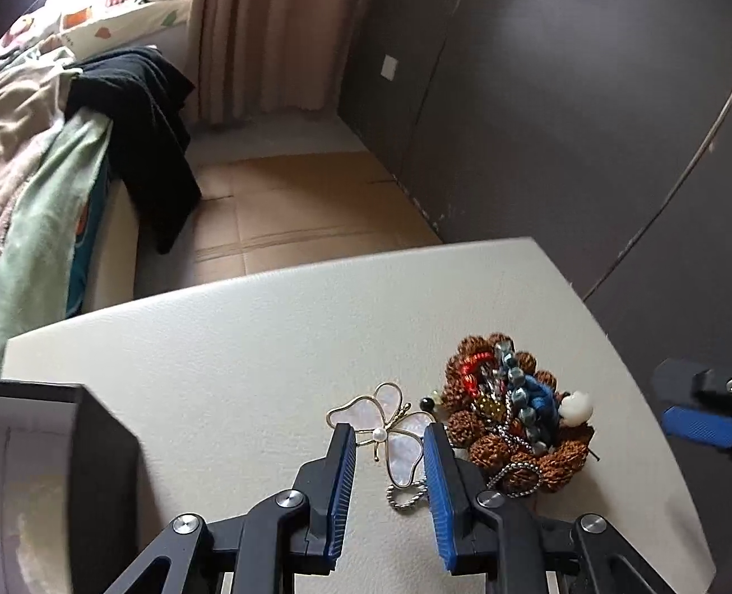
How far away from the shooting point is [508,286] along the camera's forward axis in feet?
0.79

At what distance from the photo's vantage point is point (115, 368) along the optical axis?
0.15 metres

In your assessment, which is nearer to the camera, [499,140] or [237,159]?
[499,140]

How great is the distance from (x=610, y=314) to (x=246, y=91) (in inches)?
57.85

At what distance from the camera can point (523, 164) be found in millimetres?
659

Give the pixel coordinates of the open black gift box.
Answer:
(32,493)

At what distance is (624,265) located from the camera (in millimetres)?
481

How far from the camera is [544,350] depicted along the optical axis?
209 millimetres

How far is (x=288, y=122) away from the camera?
4.510 feet

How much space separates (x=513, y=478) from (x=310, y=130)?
1496mm

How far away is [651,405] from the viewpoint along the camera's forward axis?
439mm

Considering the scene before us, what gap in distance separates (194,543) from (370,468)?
0.10 meters

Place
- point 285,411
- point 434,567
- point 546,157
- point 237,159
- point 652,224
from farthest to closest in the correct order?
point 237,159 > point 546,157 > point 652,224 > point 285,411 > point 434,567

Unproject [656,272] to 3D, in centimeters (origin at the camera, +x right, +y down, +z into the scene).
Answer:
(47.7, -6.2, 42.3)

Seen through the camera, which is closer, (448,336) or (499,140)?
(448,336)

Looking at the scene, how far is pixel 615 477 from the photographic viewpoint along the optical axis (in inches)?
6.01

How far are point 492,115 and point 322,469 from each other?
2.758ft

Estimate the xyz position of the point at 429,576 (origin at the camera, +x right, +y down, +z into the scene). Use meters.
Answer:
(0.027, 0.123, 0.113)
